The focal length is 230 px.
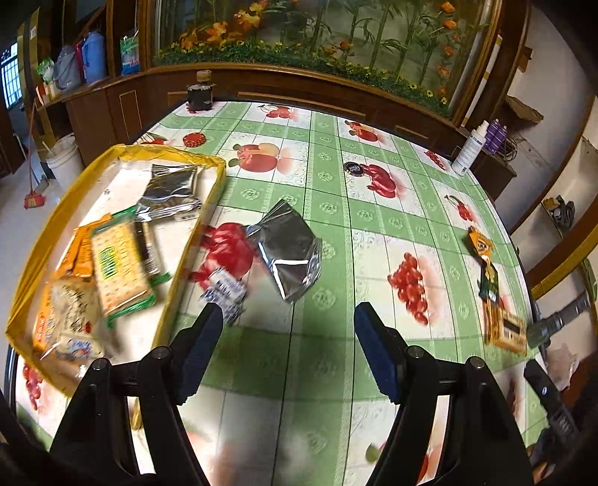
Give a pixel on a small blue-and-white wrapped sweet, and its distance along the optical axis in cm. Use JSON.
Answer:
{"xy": [224, 289], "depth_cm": 18.7}

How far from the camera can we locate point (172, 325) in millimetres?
172

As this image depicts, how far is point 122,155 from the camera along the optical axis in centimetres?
24.9

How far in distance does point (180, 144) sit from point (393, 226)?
0.36 metres

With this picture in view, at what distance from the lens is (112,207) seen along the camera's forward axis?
23.2cm

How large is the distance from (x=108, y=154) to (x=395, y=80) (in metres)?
1.31

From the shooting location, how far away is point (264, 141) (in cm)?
37.0

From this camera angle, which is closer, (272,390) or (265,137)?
(272,390)

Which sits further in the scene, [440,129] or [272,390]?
[440,129]

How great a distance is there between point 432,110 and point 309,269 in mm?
1355

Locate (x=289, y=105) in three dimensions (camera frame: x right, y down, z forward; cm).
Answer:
(0.5, -33.2, 47.8)

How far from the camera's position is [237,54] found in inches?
32.92

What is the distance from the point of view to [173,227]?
0.23m

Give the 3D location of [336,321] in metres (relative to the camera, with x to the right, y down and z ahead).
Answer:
(0.046, 0.072, 0.205)

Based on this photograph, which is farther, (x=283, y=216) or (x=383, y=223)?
(x=383, y=223)

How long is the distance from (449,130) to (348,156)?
1.16m

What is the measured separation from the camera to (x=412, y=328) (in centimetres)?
20.8

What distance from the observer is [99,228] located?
0.572 feet

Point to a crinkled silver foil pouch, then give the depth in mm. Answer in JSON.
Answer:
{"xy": [289, 248], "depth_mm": 220}

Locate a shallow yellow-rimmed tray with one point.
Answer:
(35, 258)
